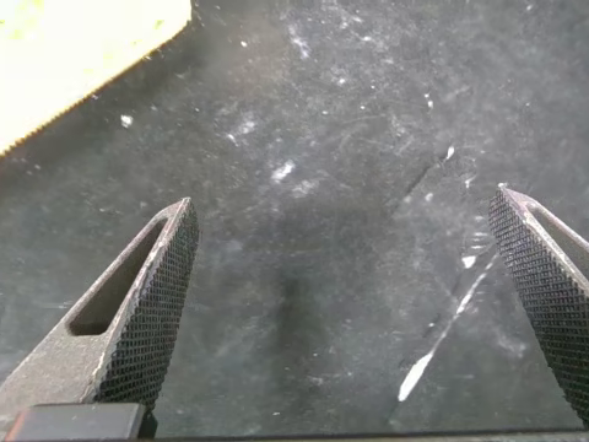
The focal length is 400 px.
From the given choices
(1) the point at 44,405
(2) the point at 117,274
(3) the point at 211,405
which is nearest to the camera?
(1) the point at 44,405

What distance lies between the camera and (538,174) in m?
0.233

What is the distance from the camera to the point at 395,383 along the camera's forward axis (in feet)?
0.607

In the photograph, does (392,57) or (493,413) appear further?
(392,57)

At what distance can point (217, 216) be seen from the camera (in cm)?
20.4

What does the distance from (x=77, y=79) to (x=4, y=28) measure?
4.6cm

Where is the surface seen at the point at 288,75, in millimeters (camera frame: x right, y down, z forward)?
(-3, -88, 239)

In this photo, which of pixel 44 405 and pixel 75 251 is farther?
pixel 75 251

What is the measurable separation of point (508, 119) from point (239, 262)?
0.190 metres

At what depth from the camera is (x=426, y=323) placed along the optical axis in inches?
7.71

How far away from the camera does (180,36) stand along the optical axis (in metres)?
0.241

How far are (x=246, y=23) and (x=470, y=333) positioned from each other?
0.223 m

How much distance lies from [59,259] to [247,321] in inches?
3.64

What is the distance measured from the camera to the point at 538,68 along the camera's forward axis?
26.3 centimetres

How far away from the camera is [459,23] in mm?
268

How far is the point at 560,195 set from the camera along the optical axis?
230 millimetres

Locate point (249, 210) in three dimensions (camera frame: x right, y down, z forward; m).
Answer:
(-0.023, -0.005, 0.208)

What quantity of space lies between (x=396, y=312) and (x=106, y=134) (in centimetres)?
17.8

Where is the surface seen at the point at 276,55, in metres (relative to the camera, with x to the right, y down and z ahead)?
(-0.011, -0.101, 0.243)

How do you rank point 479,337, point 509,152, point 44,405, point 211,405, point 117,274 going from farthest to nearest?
1. point 509,152
2. point 479,337
3. point 211,405
4. point 117,274
5. point 44,405

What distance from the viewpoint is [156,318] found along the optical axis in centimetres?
9.3

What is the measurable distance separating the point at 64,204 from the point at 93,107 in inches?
2.25

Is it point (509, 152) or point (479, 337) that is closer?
point (479, 337)
